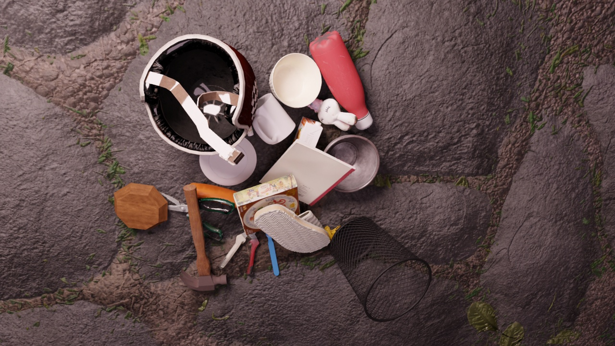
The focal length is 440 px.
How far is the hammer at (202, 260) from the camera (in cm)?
107.4
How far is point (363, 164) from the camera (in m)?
1.039
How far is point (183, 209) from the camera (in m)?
1.067
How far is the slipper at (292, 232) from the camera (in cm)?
107.9
